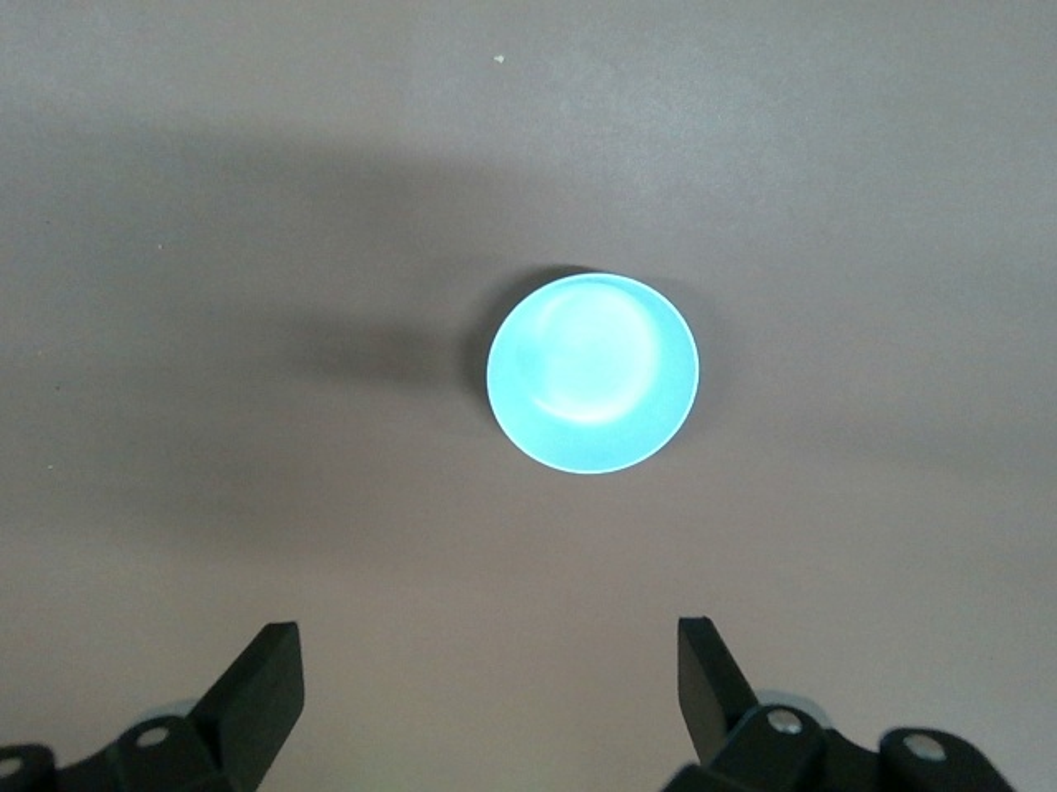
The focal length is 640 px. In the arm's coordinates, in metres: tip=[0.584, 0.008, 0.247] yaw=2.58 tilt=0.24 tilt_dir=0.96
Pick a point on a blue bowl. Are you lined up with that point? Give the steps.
Blue bowl: at (592, 358)
Going straight down, the gripper lands at: (514, 360)
Error right in the picture ≈ 0.047 m
Error up in the picture ≈ -0.002 m
Picture right, in the arm's axes = (cos(yaw), sin(yaw)) = (cos(2.58), sin(2.58)) = (-0.846, 0.533)
Picture up, in the arm's axes = (-sin(yaw), cos(yaw)) = (-0.533, -0.846)
Move = error right × picture right + error up × picture up = 0.047 × (-0.846, 0.533) + (-0.002) × (-0.533, -0.846) = (-0.039, 0.027) m
Goal = tip + move = (0.584, 0.008) + (-0.039, 0.027) = (0.545, 0.035) m
Length of the move = √((-0.039)² + 0.027²) = 0.047 m
Lined up (within 0.02 m)? 0.047 ≥ 0.02, so no
